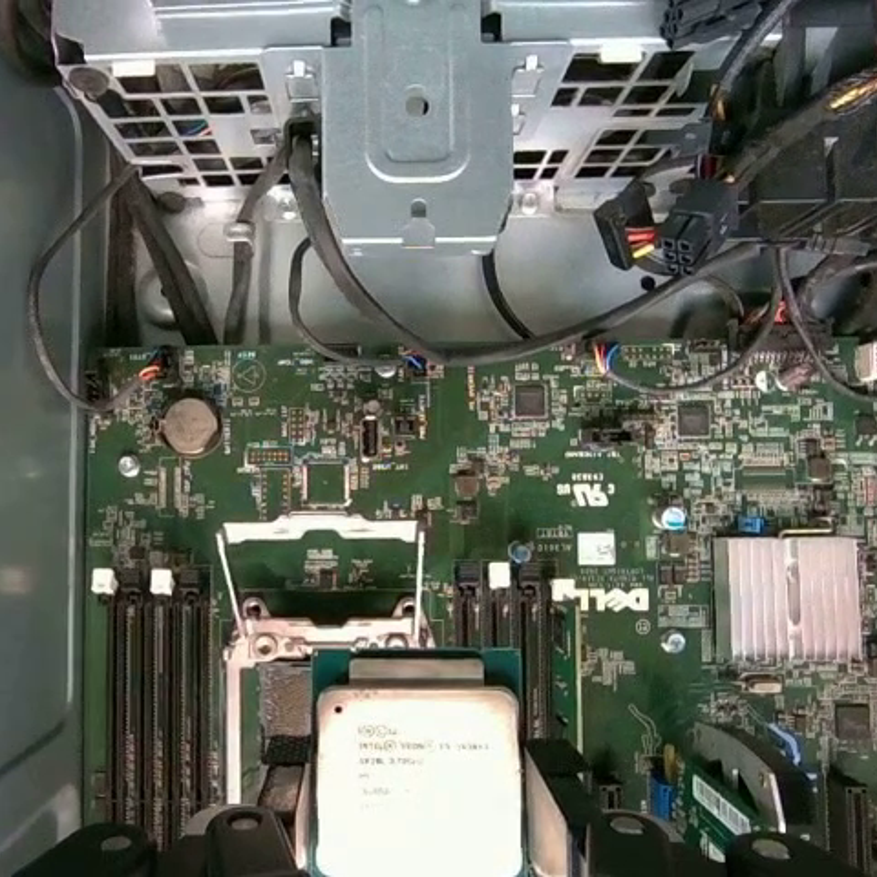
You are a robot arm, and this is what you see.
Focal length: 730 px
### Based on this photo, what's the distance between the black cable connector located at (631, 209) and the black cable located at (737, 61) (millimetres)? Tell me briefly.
They're about 49 mm apart.

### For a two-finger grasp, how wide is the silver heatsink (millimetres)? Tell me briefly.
It measures about 47 mm.

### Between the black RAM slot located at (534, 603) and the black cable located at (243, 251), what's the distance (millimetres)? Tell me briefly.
Around 171 mm, point to point.

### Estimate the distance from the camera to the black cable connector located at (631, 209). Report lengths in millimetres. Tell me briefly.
Somewhere near 222 mm.

